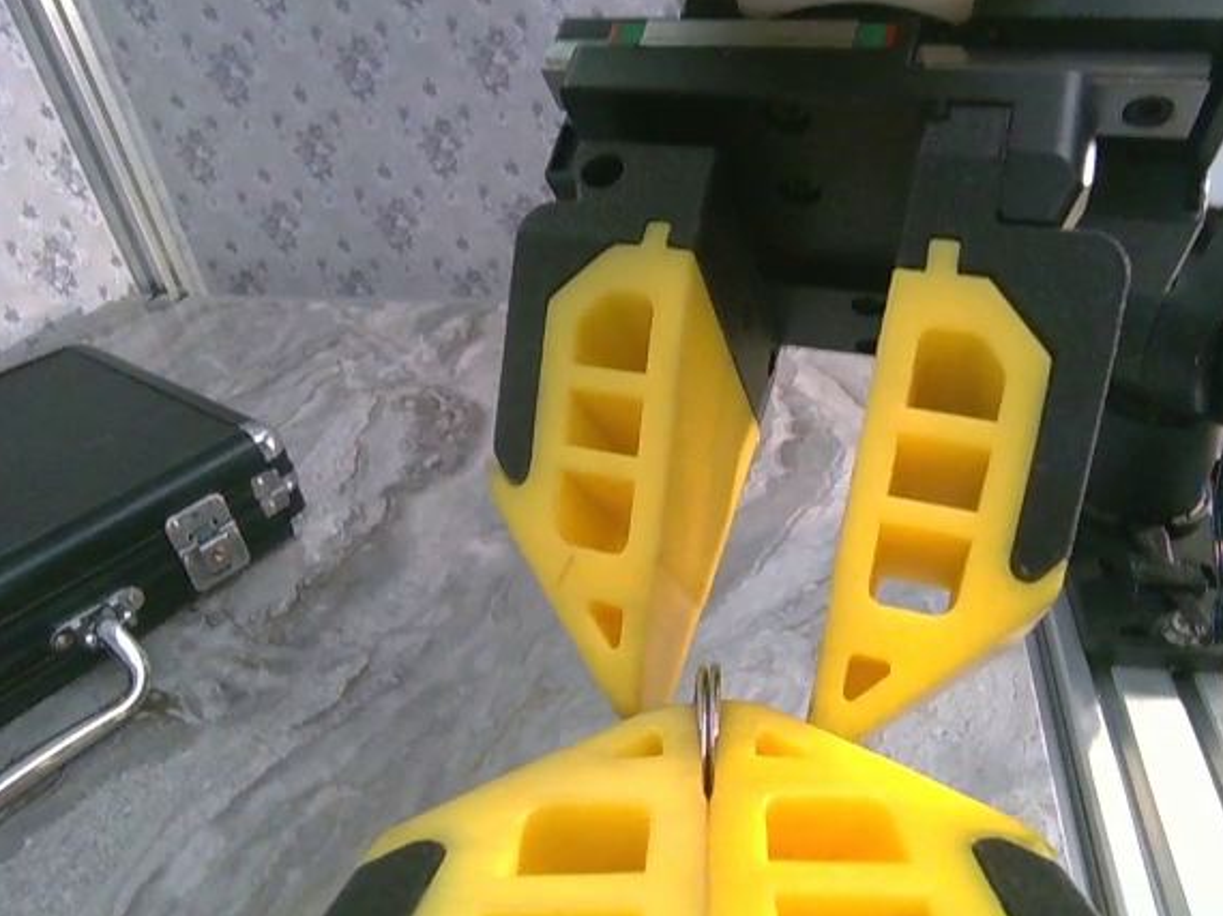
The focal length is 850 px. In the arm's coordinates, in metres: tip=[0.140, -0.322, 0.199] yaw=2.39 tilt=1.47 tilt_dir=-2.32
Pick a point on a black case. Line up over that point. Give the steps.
Black case: at (138, 485)
Going straight down, the gripper lands: below the image
Gap right in the image ~ -0.250 m
Gap up in the image ~ 0.233 m
Image right, in the arm's axes = (cos(yaw), sin(yaw)) = (cos(2.39), sin(2.39)) = (-0.731, 0.683)
Image up, in the arm's axes = (-sin(yaw), cos(yaw)) = (-0.683, -0.731)
Move = gap right * image right + gap up * image up = -0.250 * (-0.731, 0.683) + 0.233 * (-0.683, -0.731) = (0.024, -0.341) m
New position = tip + move = (0.140, -0.322) + (0.024, -0.341) = (0.164, -0.663) m
Distance to move = sqrt(0.024**2 + (-0.341)**2) = 0.342 m
Lined up to begin with (within 0.02 m)? 0.342 >= 0.02, so no
